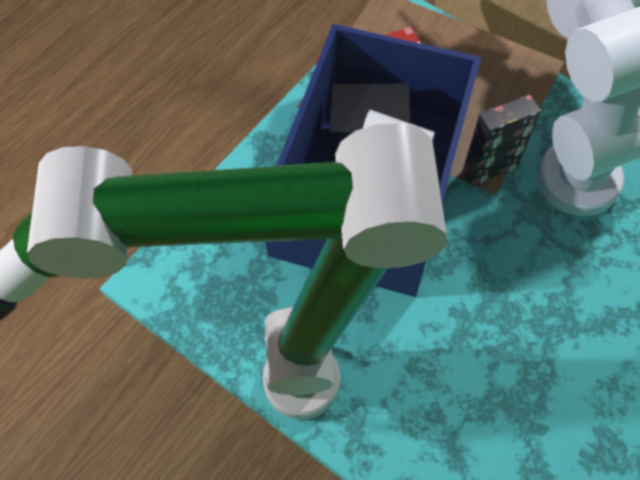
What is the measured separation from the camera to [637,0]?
120.0 cm

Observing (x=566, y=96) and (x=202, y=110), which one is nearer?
(x=566, y=96)

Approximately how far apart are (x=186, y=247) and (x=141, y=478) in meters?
0.86

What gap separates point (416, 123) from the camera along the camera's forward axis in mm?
1384

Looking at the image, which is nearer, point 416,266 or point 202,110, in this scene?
point 416,266

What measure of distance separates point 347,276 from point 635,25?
1.995 feet

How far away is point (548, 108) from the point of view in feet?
4.60

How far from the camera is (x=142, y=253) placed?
1270 mm

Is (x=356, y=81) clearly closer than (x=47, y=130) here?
Yes

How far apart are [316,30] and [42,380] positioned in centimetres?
142.0

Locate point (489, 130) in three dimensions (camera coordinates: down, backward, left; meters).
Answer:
(-0.173, -1.175, -0.268)

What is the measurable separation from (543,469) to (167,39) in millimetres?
1939

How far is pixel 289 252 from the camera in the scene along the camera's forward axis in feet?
4.01

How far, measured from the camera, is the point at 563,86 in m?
1.43

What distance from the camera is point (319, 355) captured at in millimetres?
947

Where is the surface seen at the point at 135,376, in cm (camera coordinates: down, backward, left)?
(36.5, -198.4, 49.3)

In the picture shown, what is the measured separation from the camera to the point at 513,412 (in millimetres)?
1142
